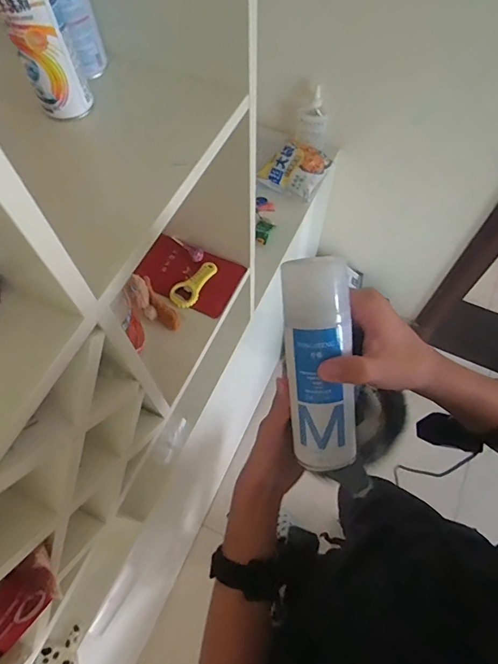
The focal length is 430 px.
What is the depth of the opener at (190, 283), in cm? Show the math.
Edge pixels: (215, 263), (174, 305)
Actual size ≈ 9.8 cm
Apparent size = √((215 - 174)² + (305 - 263)²) = 59 px
Distance = focal length × actual size / apparent size = 430 × 9.8 / 59 = 71.4 cm
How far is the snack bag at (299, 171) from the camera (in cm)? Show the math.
Edge pixels: (309, 145), (280, 191)
Actual size ≈ 13.6 cm
Apparent size = √((309 - 280)² + (191 - 145)²) = 54 px
Distance = focal length × actual size / apparent size = 430 × 13.6 / 54 = 108.3 cm
